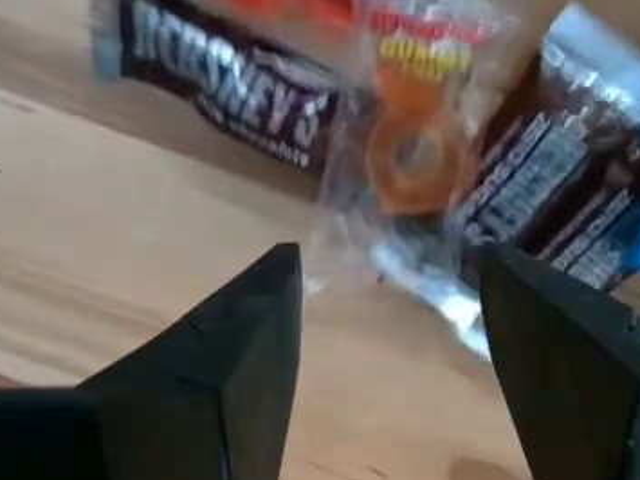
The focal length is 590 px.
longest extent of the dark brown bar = 7 cm
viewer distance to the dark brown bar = 14 cm
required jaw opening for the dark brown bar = 2 cm
